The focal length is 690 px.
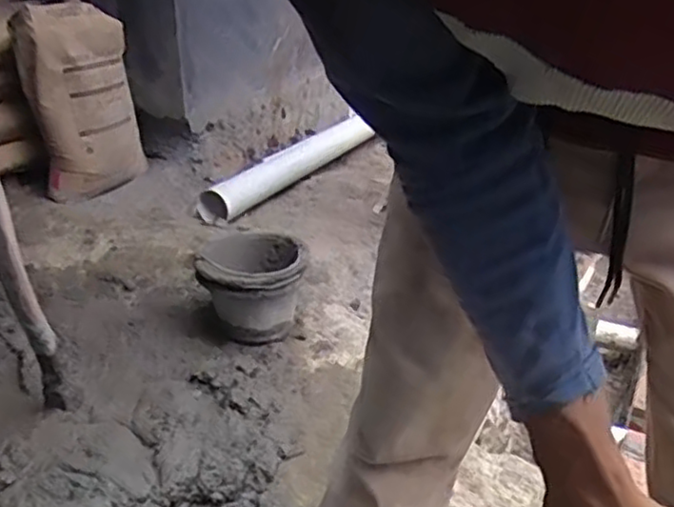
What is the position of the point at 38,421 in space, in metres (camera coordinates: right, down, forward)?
(-0.575, 0.324, 1.330)

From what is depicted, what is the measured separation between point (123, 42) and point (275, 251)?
1.14 meters

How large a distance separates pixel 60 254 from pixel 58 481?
1095 mm

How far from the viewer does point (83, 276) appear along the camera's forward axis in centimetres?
194.8

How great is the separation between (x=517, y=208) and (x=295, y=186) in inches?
89.64

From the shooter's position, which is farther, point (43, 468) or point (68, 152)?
point (68, 152)

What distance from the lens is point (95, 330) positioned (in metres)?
1.66

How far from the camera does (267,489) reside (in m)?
1.19

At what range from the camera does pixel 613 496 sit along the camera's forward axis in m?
0.39

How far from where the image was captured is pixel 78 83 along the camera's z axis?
2.23 m

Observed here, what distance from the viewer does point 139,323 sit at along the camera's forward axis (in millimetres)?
1695

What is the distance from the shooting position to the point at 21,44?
2145mm

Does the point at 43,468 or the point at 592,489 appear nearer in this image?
the point at 592,489

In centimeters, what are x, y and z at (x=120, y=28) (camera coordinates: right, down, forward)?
(-73.0, -75.9, 232.8)

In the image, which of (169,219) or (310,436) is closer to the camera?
(310,436)

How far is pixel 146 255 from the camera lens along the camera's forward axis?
2.07 meters

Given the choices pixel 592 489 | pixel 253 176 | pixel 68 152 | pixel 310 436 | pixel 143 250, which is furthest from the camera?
pixel 253 176

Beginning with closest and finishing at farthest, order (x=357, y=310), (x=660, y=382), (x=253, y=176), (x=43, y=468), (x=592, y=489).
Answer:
(x=592, y=489) < (x=660, y=382) < (x=43, y=468) < (x=357, y=310) < (x=253, y=176)

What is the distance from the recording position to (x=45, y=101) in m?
2.22

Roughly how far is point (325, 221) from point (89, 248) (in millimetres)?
808

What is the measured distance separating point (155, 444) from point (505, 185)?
3.002 ft

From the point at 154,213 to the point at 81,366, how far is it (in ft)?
3.10

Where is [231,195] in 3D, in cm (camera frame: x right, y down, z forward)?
(-36.2, -19.8, 237.6)
